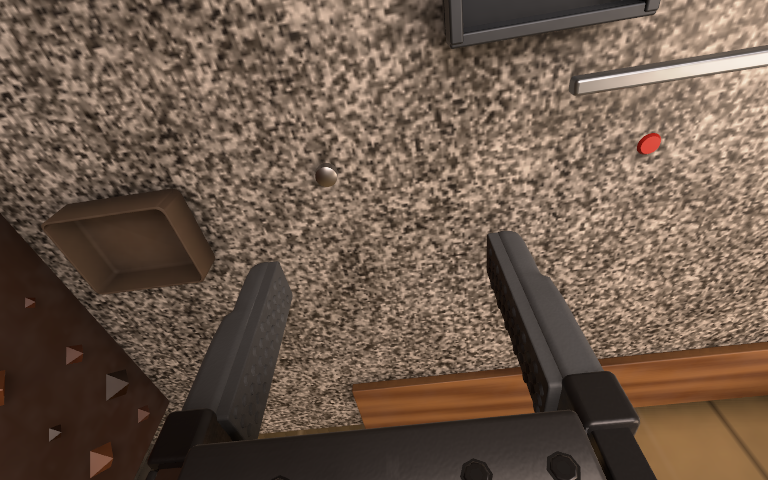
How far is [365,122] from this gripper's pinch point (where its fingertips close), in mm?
257

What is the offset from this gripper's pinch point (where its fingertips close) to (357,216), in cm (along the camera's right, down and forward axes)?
(-2.9, -3.5, 28.9)

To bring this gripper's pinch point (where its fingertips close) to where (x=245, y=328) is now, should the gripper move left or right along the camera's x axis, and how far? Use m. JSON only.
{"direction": "left", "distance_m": 0.038}

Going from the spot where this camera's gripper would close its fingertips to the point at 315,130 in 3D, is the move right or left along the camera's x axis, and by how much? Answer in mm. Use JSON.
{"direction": "left", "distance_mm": 65}

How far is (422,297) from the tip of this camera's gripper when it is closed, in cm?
37.5

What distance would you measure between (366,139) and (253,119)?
0.350ft

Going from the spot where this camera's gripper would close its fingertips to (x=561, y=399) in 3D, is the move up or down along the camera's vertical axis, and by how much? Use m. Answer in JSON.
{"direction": "down", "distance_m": 0.025}

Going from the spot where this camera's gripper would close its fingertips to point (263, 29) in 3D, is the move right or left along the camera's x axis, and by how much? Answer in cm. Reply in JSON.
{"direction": "left", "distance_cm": 9.9}

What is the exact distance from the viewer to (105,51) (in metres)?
0.317

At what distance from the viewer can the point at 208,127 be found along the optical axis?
0.357 m

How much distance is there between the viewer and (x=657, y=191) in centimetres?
40.6

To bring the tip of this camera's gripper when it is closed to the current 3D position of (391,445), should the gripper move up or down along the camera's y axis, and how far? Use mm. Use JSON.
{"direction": "down", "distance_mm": 26}

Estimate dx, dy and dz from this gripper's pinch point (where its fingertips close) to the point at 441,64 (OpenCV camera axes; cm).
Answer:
(5.0, -16.0, 19.7)

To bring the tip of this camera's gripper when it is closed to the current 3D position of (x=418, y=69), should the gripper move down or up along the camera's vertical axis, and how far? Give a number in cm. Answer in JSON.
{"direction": "up", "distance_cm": 15.7}

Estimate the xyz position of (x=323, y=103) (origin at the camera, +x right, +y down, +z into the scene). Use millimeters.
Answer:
(-55, -125, 346)

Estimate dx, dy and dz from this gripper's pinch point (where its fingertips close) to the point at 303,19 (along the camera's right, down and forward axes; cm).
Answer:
(-6.5, -18.7, 17.6)

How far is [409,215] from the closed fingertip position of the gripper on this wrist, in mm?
293

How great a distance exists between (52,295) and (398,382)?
0.473 metres

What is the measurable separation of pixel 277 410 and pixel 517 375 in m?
0.405

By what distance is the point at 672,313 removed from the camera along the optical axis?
521mm
